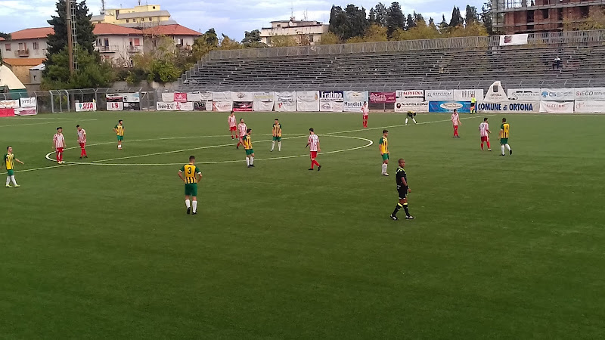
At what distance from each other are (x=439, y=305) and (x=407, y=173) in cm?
1379

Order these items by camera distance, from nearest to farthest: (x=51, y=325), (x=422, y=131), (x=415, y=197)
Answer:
(x=51, y=325) → (x=415, y=197) → (x=422, y=131)

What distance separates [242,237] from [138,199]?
6183 mm

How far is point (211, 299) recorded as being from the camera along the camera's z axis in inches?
428

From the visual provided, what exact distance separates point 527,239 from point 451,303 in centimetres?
455

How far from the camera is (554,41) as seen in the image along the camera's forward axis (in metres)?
68.6

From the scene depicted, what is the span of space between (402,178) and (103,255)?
733cm

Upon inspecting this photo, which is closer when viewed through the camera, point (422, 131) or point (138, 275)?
point (138, 275)

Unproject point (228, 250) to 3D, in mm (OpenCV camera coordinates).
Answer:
(-1607, 1755, 13938)

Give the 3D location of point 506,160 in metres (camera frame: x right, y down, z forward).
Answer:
(8.55, -0.40, 26.84)

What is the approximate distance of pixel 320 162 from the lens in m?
27.8

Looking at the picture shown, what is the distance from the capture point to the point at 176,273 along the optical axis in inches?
486

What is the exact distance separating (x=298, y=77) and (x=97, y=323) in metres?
69.8

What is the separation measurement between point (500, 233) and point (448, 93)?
1847 inches

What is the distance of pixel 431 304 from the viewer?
10414 mm

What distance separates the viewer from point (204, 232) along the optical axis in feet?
51.4

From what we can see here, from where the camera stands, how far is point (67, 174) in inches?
1023

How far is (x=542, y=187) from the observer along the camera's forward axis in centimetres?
2050

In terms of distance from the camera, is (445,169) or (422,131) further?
(422,131)

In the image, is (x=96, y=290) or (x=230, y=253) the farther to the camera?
(x=230, y=253)

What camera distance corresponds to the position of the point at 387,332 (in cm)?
938

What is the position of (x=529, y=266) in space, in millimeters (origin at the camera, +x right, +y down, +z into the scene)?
(4361, 1851, 12273)

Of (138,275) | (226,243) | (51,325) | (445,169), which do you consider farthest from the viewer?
(445,169)
